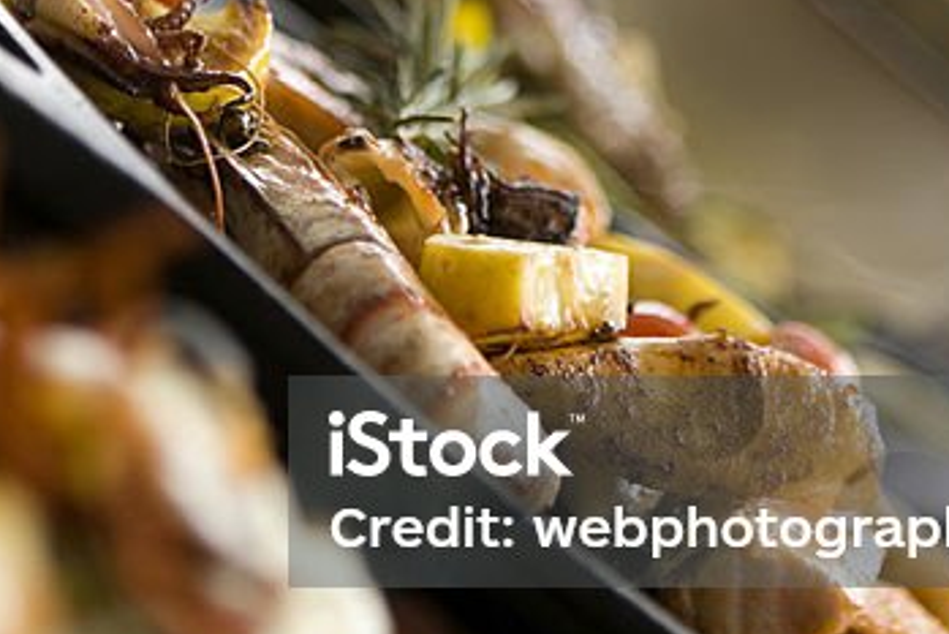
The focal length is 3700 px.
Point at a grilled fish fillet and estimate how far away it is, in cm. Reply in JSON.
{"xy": [711, 420], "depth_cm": 62.9}
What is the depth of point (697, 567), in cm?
59.9
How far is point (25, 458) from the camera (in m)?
0.432
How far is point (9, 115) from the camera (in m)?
0.529
